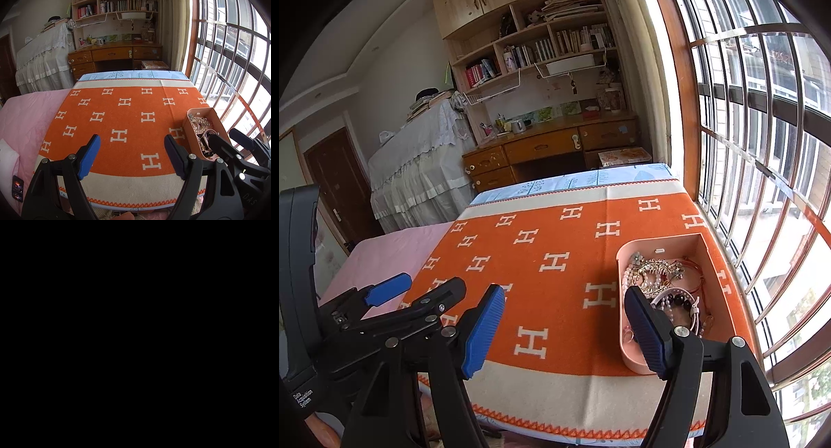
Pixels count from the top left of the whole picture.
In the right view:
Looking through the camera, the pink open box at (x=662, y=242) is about 285mm away.
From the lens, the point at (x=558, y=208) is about 504mm away.
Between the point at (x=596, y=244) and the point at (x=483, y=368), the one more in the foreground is the point at (x=483, y=368).
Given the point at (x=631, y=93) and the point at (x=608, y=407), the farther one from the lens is the point at (x=631, y=93).
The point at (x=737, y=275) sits 559mm from the camera.
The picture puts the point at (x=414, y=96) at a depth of 1235mm.
